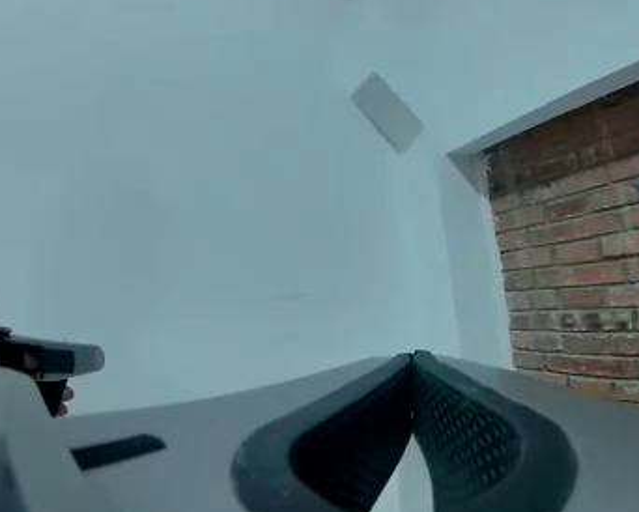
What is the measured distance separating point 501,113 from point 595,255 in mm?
402

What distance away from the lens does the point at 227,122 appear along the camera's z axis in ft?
2.13

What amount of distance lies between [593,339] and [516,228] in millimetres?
352

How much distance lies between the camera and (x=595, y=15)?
0.777ft

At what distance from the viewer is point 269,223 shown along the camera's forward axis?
26.26 inches

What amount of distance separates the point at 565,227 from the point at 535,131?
0.895 ft

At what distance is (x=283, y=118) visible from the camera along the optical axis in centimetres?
69.6

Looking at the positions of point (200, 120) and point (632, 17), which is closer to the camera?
point (632, 17)

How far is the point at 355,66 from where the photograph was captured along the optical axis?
73.4 cm

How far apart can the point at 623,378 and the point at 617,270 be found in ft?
0.86

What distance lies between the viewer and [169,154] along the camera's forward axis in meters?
0.60

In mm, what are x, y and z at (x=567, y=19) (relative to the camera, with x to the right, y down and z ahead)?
(450, -470, 290)

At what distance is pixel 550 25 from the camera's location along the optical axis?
1.072 feet

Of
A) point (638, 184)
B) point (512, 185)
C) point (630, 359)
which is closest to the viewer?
point (638, 184)

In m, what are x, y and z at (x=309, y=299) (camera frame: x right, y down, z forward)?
(-0.025, 0.101, 0.678)

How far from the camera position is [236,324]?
62.3 cm

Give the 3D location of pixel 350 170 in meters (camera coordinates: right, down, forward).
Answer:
(0.076, -0.229, 0.747)

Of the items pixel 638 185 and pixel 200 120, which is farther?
pixel 200 120

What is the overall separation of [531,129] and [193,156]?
84.0 cm

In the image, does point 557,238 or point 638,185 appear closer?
point 638,185

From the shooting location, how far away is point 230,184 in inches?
25.39

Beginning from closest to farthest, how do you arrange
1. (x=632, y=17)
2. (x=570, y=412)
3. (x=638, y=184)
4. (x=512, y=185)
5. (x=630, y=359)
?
1. (x=570, y=412)
2. (x=632, y=17)
3. (x=638, y=184)
4. (x=630, y=359)
5. (x=512, y=185)

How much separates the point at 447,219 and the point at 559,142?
35.8 cm
